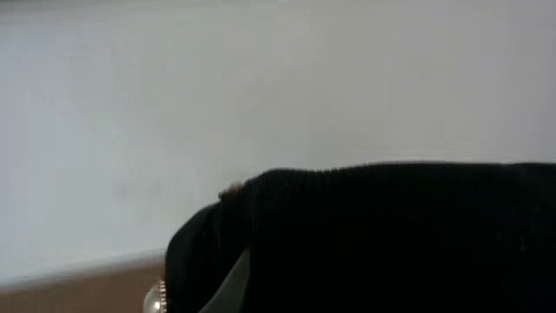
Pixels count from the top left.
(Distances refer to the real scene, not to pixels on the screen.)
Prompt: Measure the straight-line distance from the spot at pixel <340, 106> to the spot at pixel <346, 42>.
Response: Roughly 0.078 m.

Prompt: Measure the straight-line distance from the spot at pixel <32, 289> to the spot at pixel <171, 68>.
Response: Roughly 0.420 m.

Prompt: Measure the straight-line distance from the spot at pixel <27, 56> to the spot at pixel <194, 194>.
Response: Roughly 0.230 m.

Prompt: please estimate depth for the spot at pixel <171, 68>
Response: Depth: 0.297 m.

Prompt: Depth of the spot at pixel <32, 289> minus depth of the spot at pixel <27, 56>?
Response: That's about 0.160 m.

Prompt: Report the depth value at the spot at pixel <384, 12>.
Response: The camera is 0.304 m from the spot at pixel <384, 12>.

